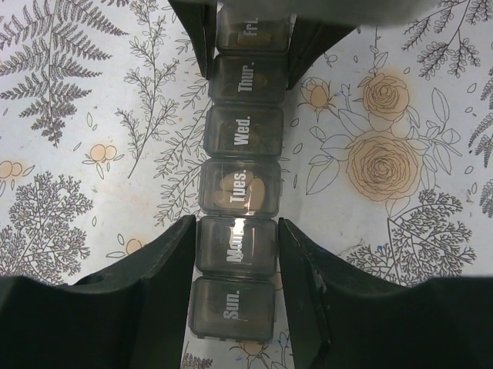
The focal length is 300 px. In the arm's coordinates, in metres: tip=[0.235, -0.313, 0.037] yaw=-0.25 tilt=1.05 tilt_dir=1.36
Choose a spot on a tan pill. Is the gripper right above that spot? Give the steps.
Tan pill: pixel (226, 184)
Spot straight below the gripper: (237, 223)
Offset right in the image ≈ -0.005 m
Offset up in the image ≈ 0.018 m
Image right, in the arm's axes = (cos(yaw), sin(yaw)) = (cos(-0.25), sin(-0.25)) = (0.969, -0.247)
Image up, in the arm's axes = (-sin(yaw), cos(yaw)) = (0.247, 0.969)
Move = offset right × image right + offset up × image up = -0.005 × (0.969, -0.247) + 0.018 × (0.247, 0.969) = (0.000, 0.019) m
Goal = tip + move = (0.235, -0.313) + (0.000, 0.019) = (0.235, -0.294) m
Distance to move = √(0.000² + 0.019²) = 0.019 m
Lined up (within 0.02 m)? 0.019 < 0.02, so yes
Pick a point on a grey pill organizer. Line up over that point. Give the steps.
Grey pill organizer: pixel (233, 294)
Spot straight below the gripper: (237, 223)
Offset right in the image ≈ -0.002 m
Offset up in the image ≈ -0.033 m
Image right, in the arm's axes = (cos(yaw), sin(yaw)) = (cos(-0.25), sin(-0.25)) = (0.969, -0.247)
Image up, in the arm's axes = (-sin(yaw), cos(yaw)) = (0.247, 0.969)
Move = offset right × image right + offset up × image up = -0.002 × (0.969, -0.247) + (-0.033) × (0.247, 0.969) = (-0.010, -0.031) m
Goal = tip + move = (0.235, -0.313) + (-0.010, -0.031) = (0.225, -0.344) m
Distance to move = √((-0.010)² + (-0.031)²) = 0.033 m
Lined up before the move (within 0.02 m)? 0.033 ≥ 0.02, so no
